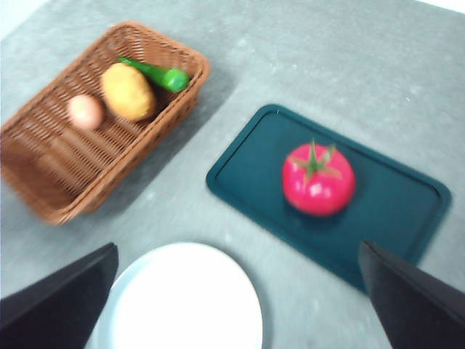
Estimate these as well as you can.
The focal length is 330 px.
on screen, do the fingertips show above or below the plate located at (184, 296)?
Above.
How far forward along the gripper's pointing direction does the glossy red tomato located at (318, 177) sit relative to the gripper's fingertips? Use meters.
0.216 meters.
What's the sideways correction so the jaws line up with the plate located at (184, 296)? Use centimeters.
6.2 centimeters to the left.
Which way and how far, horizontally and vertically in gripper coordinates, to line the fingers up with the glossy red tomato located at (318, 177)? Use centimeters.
8.4 centimeters to the right, 5.7 centimeters down.
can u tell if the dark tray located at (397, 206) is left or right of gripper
Right.
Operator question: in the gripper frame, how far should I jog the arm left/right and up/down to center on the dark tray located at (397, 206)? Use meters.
0.187 meters to the right, 0.104 meters down.
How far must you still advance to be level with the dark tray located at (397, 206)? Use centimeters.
24.1 centimeters.
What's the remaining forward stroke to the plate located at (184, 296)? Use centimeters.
19.8 centimeters.
